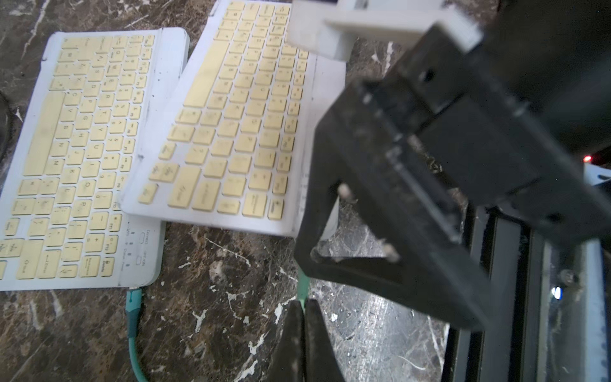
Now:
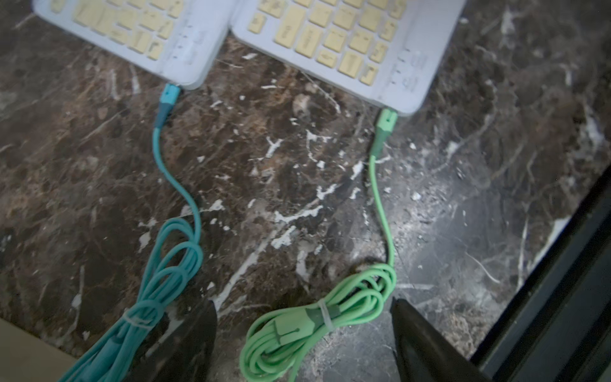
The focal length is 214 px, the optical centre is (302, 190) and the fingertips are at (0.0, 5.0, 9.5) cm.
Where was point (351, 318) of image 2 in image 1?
out of view
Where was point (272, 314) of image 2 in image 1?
out of view
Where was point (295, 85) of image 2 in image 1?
[207, 256]
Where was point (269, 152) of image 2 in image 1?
[197, 327]
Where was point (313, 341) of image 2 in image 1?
out of view
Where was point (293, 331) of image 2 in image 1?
out of view
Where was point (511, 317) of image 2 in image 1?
out of view
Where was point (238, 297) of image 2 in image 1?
out of view
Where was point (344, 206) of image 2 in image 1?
[276, 352]
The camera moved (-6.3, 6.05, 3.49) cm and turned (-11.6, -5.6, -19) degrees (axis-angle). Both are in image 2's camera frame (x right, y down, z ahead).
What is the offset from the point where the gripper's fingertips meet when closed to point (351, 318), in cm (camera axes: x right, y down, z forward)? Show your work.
Match in image 1: out of view, so can't triangulate
Depth by eye ~ 13.1 cm
Right of the camera ~ 3.0 cm
Down from the camera ~ 7.4 cm
From the fingertips = (right, down, depth) - fingertips = (3.0, 7.4, 13.1) - (0.0, 5.0, 9.5) = (3.0, 2.4, 3.6) cm
Between the fingers? no
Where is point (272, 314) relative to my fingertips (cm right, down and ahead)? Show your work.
Match in image 1: out of view, so can't triangulate
Depth by eye ~ 13.9 cm
Right of the camera ~ -2.0 cm
Down from the camera ~ 7.6 cm
From the fingertips = (right, down, depth) - fingertips = (-2.0, 7.6, 13.9) - (0.0, 5.0, 9.5) = (-2.0, 2.6, 4.4) cm
Between the fingers? no
